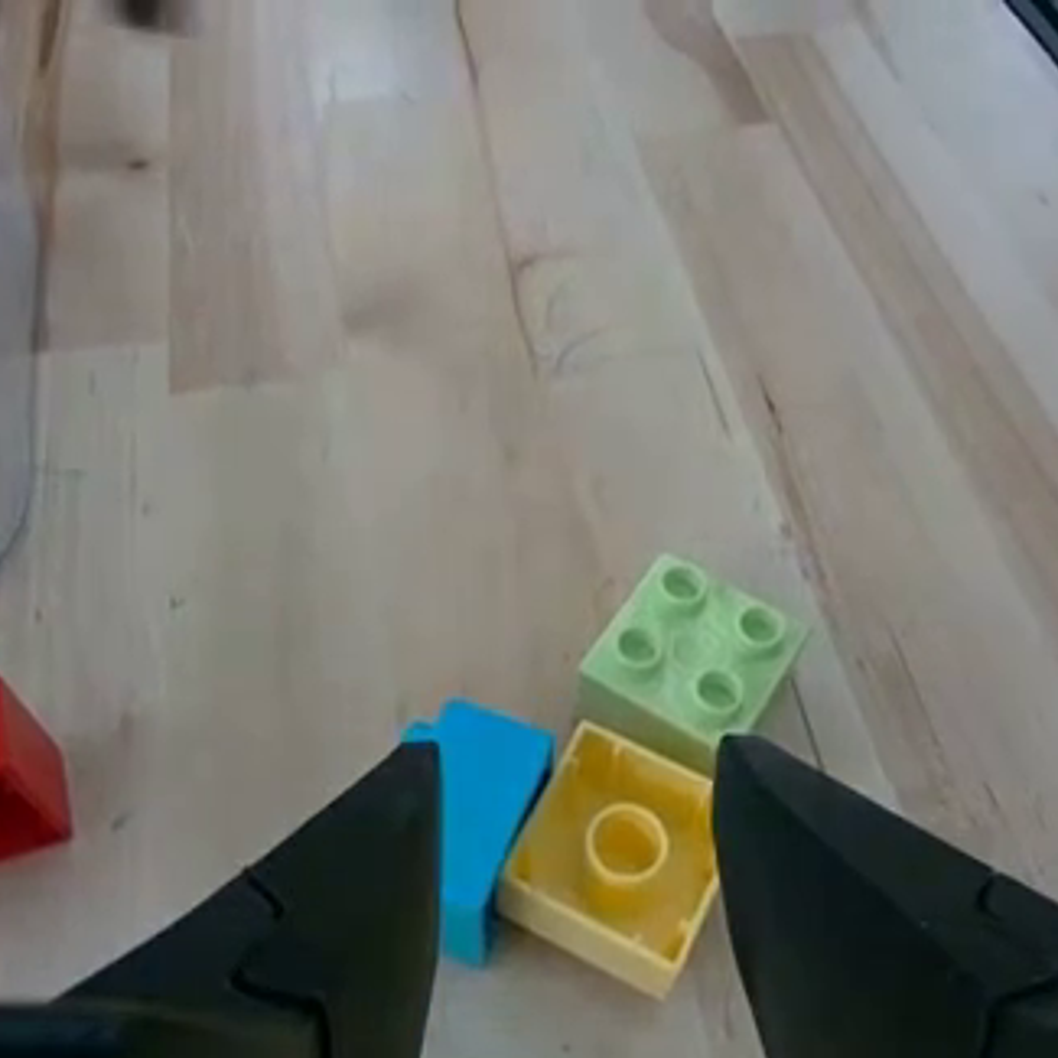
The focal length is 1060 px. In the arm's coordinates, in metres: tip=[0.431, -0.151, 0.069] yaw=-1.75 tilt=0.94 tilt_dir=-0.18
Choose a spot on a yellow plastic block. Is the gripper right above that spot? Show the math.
Yellow plastic block: at (616, 854)
Where the gripper would land: (549, 982)
Gap right in the image ≈ 0.011 m
Gap up in the image ≈ 0.016 m
Image right, in the arm's axes = (cos(yaw), sin(yaw)) = (cos(-1.75), sin(-1.75)) = (-0.178, -0.984)
Image up, in the arm's axes = (-sin(yaw), cos(yaw)) = (0.984, -0.178)
Move = gap right * image right + gap up * image up = 0.011 * (-0.178, -0.984) + 0.016 * (0.984, -0.178) = (0.014, -0.014) m
New position = tip + move = (0.431, -0.151) + (0.014, -0.014) = (0.445, -0.165) m
Length of the move = sqrt(0.014^2 + (-0.014)^2) = 0.01980 m
Lined up (within 0.02 m)? 0.01980 < 0.02, so yes
